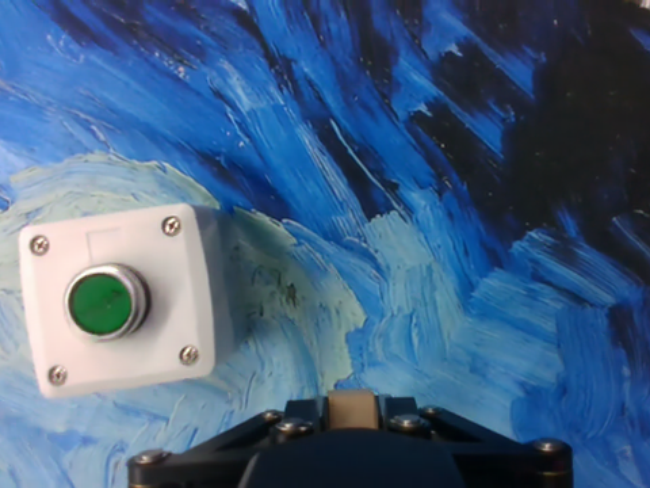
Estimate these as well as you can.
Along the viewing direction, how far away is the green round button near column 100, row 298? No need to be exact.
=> Somewhere near 22 cm.
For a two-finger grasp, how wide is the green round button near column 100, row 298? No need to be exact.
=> Somewhere near 2 cm.
